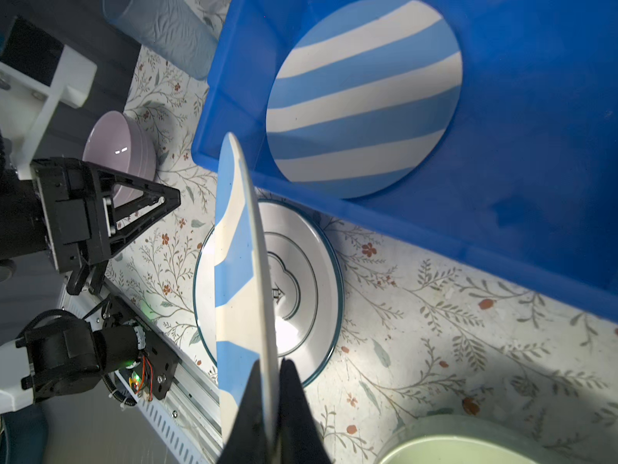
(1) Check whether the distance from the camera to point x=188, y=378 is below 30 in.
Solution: Yep
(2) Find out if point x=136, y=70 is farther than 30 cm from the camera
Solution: Yep
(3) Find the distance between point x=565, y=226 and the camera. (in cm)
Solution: 21.9 cm
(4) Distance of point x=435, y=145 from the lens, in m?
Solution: 0.246 m
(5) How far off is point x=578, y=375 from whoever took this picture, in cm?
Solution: 21.6 cm
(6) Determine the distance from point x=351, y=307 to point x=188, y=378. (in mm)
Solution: 268 mm
